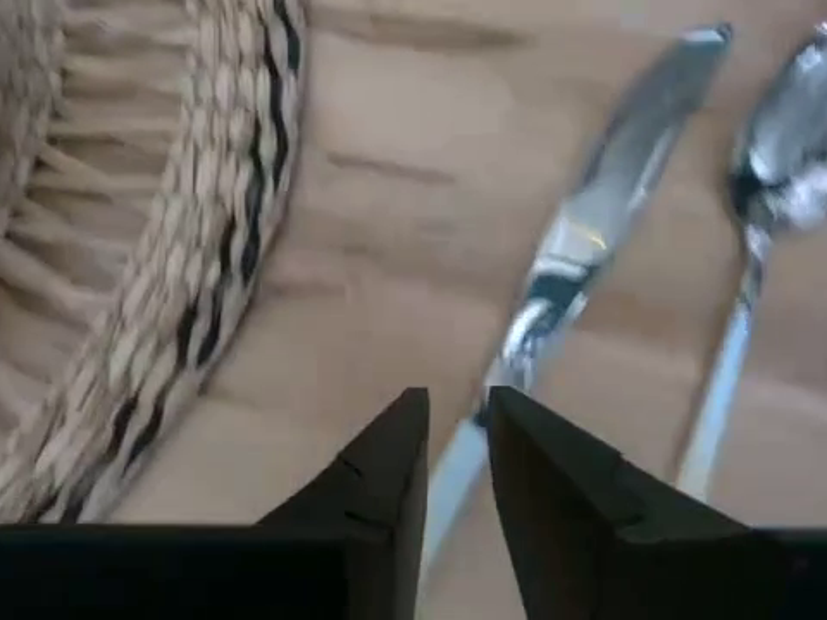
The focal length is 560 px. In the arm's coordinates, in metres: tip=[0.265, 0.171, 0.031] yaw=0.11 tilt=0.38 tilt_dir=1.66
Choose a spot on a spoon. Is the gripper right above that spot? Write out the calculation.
Spoon: at (805, 119)
Going straight down, the gripper lands at: (447, 390)
Gap right in the image ~ 0.096 m
Gap up in the image ~ 0.071 m
Image right, in the arm's axes = (cos(yaw), sin(yaw)) = (cos(0.11), sin(0.11)) = (0.994, 0.110)
Image up, in the arm's axes = (-sin(yaw), cos(yaw)) = (-0.110, 0.994)
Move = gap right * image right + gap up * image up = 0.096 * (0.994, 0.110) + 0.071 * (-0.110, 0.994) = (0.088, 0.081) m
New position = tip + move = (0.265, 0.171) + (0.088, 0.081) = (0.353, 0.252) m
Length of the move = sqrt(0.088**2 + 0.081**2) = 0.120 m
Lined up (within 0.02 m)? 0.120 >= 0.02, so no
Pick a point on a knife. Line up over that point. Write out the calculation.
Knife: at (605, 190)
Going straight down, the gripper lands at: (447, 390)
Gap right in the image ~ 0.041 m
Gap up in the image ~ 0.051 m
Image right, in the arm's axes = (cos(yaw), sin(yaw)) = (cos(0.11), sin(0.11)) = (0.994, 0.110)
Image up, in the arm's axes = (-sin(yaw), cos(yaw)) = (-0.110, 0.994)
Move = gap right * image right + gap up * image up = 0.041 * (0.994, 0.110) + 0.051 * (-0.110, 0.994) = (0.035, 0.055) m
New position = tip + move = (0.265, 0.171) + (0.035, 0.055) = (0.300, 0.226) m
Length of the move = sqrt(0.035**2 + 0.055**2) = 0.065 m
Lined up already (within 0.02 m)? 0.065 >= 0.02, so no
